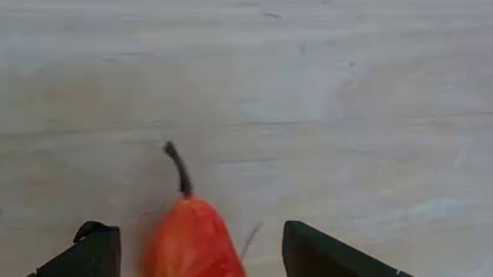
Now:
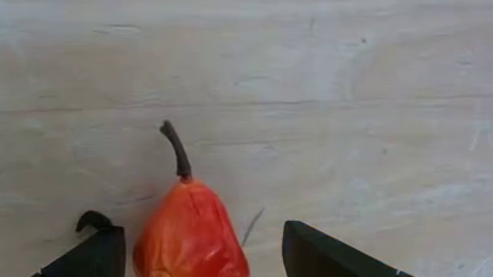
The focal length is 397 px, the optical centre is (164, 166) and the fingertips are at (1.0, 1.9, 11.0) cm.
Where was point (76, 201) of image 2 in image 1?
[84, 216]
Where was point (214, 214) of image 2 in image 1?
[214, 228]
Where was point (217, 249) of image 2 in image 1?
[218, 261]
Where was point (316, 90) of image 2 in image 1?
[308, 111]
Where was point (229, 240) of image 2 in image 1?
[228, 252]
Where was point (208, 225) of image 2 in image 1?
[208, 238]
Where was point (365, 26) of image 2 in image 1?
[353, 51]
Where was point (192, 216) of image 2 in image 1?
[193, 230]
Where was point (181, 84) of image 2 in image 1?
[183, 107]
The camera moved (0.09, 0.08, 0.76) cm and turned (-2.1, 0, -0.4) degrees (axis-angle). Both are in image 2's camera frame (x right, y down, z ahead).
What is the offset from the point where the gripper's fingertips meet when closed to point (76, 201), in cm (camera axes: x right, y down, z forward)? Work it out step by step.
Same point in image 1: (84, 216)
Lens distortion: small
With the camera's turn undone = (84, 216) rotated by (2.1, 0, 0.4) degrees = (84, 201)
Shift in x = 84 - 76 = 8 px, too small to triangulate
Depth by eye: about 10.2 cm
Right of the camera = (x - centre x) * depth / focal length = (76 - 164) * 10.2 / 397 = -2.3 cm
Down from the camera = (y - centre y) * depth / focal length = (201 - 166) * 10.2 / 397 = 0.9 cm
Offset = (right, down, depth) - fingertips = (-2.3, 0.9, 10.2) - (1.0, 1.9, 11.0) = (-3.3, -1.0, -0.8) cm
Between the fingers? maybe
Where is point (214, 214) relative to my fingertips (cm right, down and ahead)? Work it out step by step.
Same point in image 1: (214, 228)
Lens distortion: small
With the camera's turn undone = (214, 228) rotated by (2.1, 0, 0.4) degrees = (213, 214)
Shift in x = 213 - 214 = -1 px, too small to triangulate
Depth by eye: about 9.7 cm
Right of the camera = (x - centre x) * depth / focal length = (214 - 164) * 9.7 / 397 = 1.2 cm
Down from the camera = (y - centre y) * depth / focal length = (214 - 166) * 9.7 / 397 = 1.2 cm
Offset = (right, down, depth) - fingertips = (1.2, 1.2, 9.7) - (1.0, 1.9, 11.0) = (0.2, -0.7, -1.3) cm
Between the fingers? maybe
